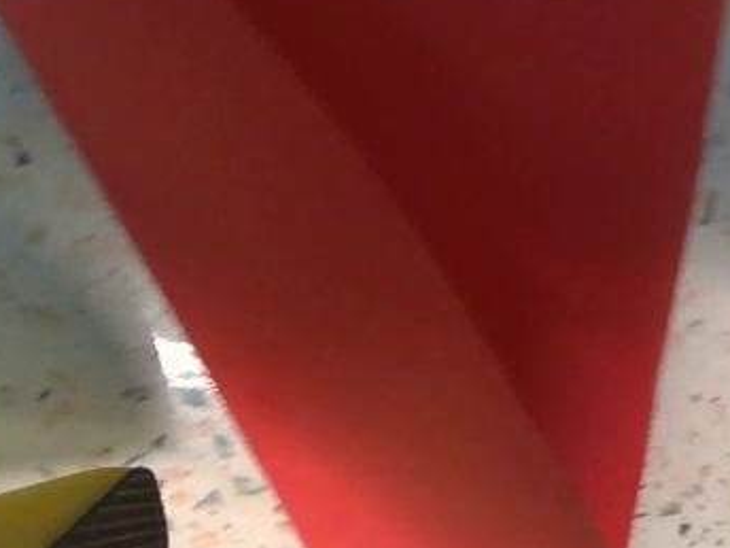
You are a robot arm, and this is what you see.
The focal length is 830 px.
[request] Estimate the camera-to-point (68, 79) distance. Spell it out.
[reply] Eighty-one millimetres
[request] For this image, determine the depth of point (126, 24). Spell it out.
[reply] Seventy-seven millimetres
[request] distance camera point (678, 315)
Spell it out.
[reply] One hundred eleven millimetres
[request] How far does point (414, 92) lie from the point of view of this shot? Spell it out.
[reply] Eighty-six millimetres
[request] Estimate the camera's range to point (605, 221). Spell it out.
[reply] Ninety-eight millimetres
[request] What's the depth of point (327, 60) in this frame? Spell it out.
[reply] Eighty-three millimetres
